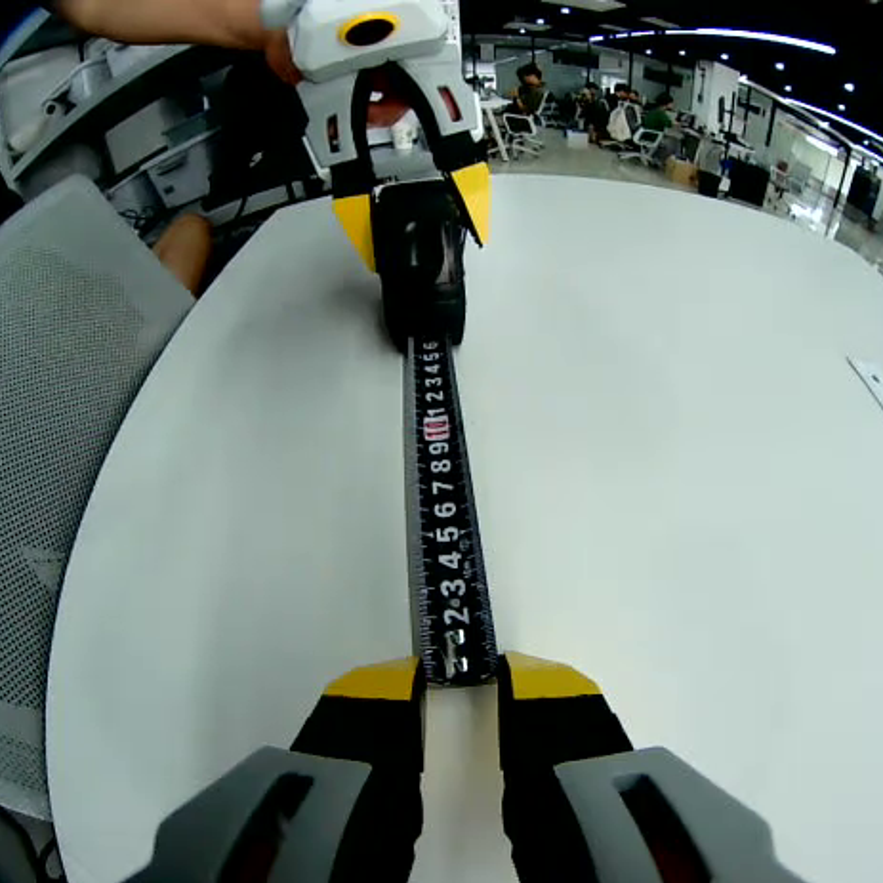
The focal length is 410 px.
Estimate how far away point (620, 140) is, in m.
3.51
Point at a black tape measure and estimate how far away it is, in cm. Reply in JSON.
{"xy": [458, 649], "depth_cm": 11.3}
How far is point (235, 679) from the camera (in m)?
0.12
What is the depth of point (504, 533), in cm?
15.3
